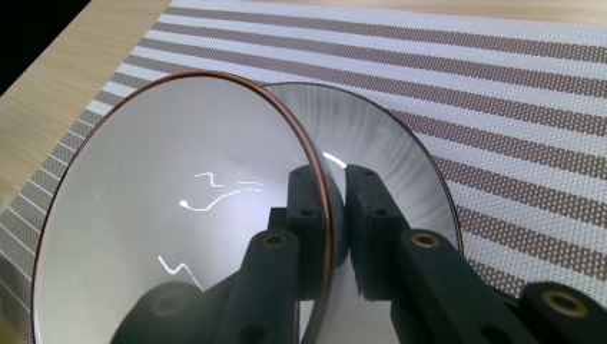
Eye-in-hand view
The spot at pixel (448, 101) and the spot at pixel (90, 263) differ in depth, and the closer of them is the spot at pixel (90, 263).
